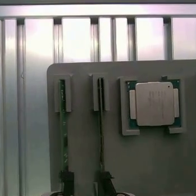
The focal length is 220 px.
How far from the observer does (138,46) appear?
0.244 metres

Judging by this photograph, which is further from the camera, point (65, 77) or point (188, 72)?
point (188, 72)

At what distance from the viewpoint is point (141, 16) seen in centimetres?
24.7

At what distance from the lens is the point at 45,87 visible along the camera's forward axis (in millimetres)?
229

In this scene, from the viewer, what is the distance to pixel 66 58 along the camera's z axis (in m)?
0.233

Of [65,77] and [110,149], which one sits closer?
[65,77]

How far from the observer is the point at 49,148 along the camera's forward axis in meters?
0.226

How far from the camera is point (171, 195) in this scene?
0.782 feet

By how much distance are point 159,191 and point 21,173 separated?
14.5cm

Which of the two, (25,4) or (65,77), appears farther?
(25,4)

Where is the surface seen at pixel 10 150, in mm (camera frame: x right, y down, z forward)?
(-92, 55, 225)

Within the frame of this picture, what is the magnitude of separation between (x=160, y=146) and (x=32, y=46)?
17.1 cm

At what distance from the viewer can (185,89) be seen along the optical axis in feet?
0.794

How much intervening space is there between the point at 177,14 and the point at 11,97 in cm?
20.2

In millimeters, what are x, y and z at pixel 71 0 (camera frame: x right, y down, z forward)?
(-30, -107, 238)

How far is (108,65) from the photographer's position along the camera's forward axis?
23.4 centimetres

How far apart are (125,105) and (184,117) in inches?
2.34

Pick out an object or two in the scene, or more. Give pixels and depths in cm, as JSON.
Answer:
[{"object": "grey slotted holder", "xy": [81, 128], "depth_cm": 22.7}]
